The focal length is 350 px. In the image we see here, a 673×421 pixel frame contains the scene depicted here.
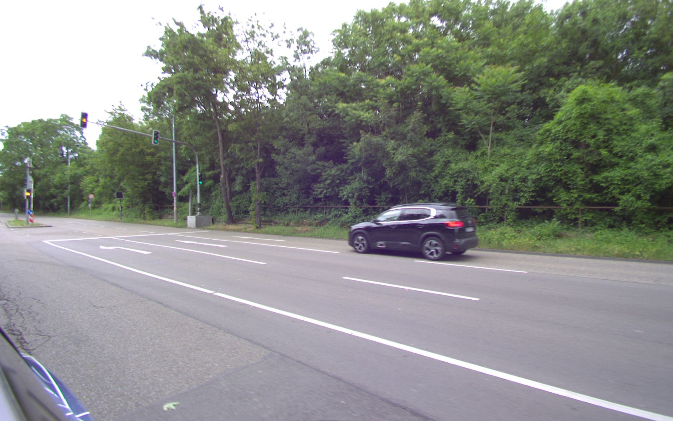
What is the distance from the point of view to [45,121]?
61990 mm

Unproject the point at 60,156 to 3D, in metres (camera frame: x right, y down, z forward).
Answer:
(-50.32, -9.57, 65.06)

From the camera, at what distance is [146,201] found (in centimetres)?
3949

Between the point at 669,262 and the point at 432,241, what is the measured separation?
5.88 metres

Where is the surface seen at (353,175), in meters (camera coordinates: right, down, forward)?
(1.26, -1.86, 19.86)

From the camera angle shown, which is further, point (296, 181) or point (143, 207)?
point (143, 207)

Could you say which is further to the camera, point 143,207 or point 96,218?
point 96,218

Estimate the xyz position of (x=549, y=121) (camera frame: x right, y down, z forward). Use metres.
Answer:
(9.05, -3.54, 14.52)

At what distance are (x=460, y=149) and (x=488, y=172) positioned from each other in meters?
1.91

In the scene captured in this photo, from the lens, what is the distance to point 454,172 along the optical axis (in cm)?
1526

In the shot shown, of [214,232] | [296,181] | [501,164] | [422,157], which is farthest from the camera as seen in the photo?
[214,232]

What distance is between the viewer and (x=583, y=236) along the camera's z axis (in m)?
11.5

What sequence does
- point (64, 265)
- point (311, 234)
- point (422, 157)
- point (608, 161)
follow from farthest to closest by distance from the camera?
point (311, 234), point (422, 157), point (608, 161), point (64, 265)

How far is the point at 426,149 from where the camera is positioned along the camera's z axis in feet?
52.0

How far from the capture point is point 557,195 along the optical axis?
12898 millimetres

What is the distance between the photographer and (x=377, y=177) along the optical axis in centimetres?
2176

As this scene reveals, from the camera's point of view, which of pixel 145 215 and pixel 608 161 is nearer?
pixel 608 161

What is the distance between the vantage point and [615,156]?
37.3 feet

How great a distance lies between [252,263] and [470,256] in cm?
598

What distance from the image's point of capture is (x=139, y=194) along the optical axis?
35.5 meters

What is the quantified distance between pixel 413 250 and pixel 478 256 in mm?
1921

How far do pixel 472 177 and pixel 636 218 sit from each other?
5379 millimetres

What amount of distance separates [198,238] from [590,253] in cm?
1726
